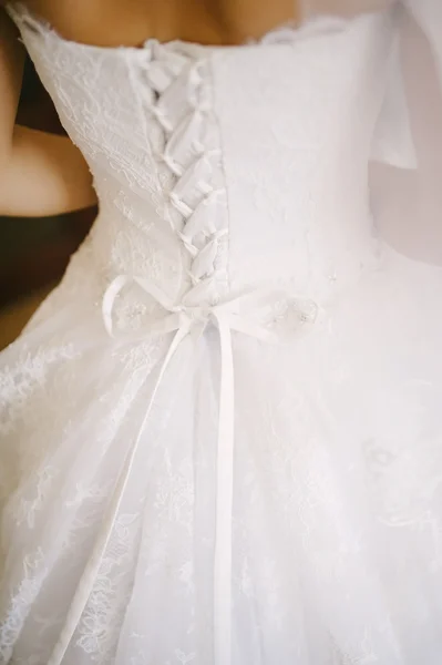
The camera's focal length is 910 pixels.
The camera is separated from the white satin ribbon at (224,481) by 905 mm.
